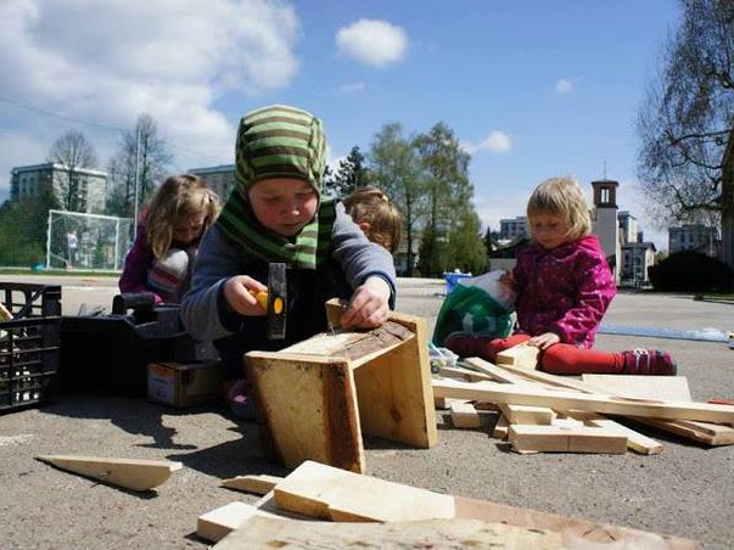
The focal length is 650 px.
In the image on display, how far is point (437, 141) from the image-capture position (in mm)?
51400

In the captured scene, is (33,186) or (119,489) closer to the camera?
(119,489)

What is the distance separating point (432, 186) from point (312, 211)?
160ft

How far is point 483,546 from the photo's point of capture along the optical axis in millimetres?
1190

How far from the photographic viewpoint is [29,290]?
3.19 metres

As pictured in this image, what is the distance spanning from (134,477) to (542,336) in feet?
8.89

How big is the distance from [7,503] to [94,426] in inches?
31.5

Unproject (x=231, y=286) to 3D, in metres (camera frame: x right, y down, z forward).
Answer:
(-0.47, 0.04, 2.28)

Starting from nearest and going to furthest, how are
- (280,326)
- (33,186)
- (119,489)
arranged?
(119,489) < (280,326) < (33,186)

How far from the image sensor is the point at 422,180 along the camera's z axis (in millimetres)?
50558

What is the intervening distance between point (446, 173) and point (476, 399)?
162ft

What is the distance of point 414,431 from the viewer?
89.1 inches

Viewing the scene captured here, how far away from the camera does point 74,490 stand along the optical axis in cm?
174

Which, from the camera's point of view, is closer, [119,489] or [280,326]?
[119,489]

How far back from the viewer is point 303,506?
1408 millimetres

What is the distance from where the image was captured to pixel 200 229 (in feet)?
14.2

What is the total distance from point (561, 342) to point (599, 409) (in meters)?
1.42

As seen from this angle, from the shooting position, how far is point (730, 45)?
25782mm

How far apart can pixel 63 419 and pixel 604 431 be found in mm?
2020

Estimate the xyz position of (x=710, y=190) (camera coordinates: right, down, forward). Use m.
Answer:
(14.26, -3.52, 27.16)

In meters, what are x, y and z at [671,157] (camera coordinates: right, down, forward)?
(12.69, -4.90, 27.27)

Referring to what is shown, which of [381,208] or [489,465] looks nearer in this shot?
[489,465]

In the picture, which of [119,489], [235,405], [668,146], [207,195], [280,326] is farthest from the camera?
[668,146]
